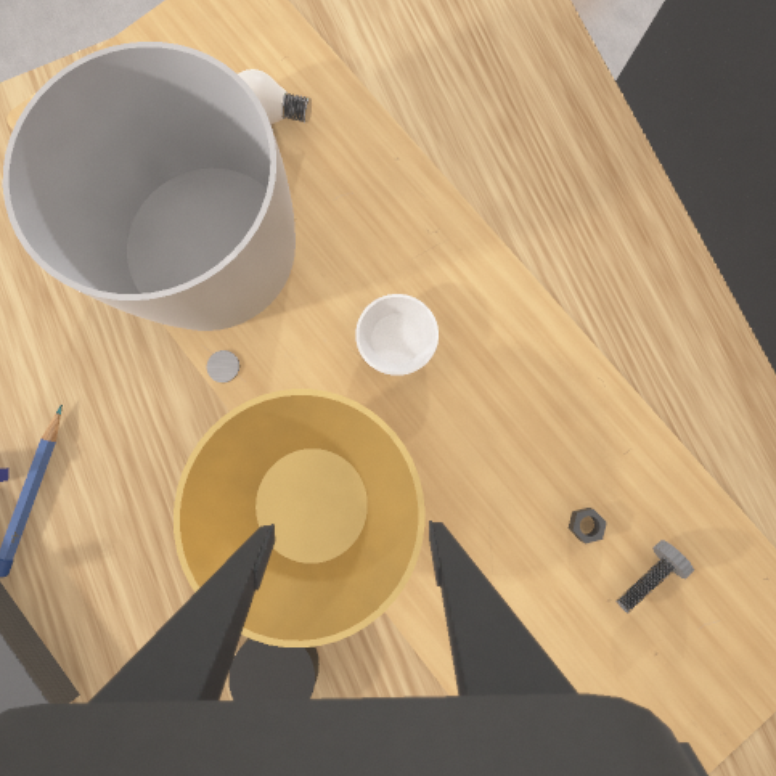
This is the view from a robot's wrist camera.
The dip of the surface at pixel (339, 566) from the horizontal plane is 57 degrees.
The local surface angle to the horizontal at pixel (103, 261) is 83 degrees.
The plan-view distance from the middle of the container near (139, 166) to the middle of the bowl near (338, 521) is 19.1 centimeters.
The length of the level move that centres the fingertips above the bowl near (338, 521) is 4.3 centimeters.
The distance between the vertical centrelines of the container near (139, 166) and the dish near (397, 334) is 14.6 centimeters.
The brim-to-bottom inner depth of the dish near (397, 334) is 1.5 centimeters.
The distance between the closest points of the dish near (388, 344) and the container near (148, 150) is 5.6 centimeters.
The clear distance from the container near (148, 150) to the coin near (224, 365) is 1.4 centimeters.
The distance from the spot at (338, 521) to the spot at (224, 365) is 12.9 centimeters.
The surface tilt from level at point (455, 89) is 0 degrees.
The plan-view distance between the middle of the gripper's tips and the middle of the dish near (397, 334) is 9.5 centimeters.
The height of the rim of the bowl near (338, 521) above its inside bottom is 5.2 centimeters.
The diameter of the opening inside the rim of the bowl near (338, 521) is 13.1 centimeters.
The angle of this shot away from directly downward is 6 degrees.
